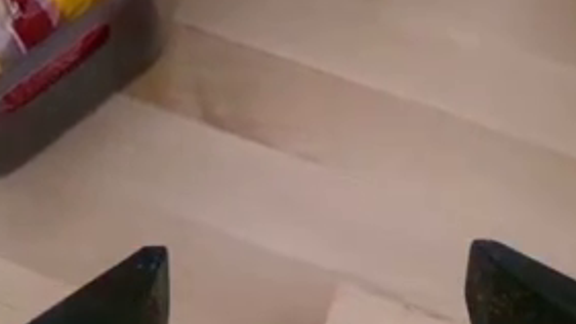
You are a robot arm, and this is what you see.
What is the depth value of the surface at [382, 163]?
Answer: approximately 32.2 centimeters
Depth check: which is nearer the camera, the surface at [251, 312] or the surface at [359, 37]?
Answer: the surface at [251, 312]
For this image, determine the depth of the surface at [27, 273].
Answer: approximately 29.9 centimeters
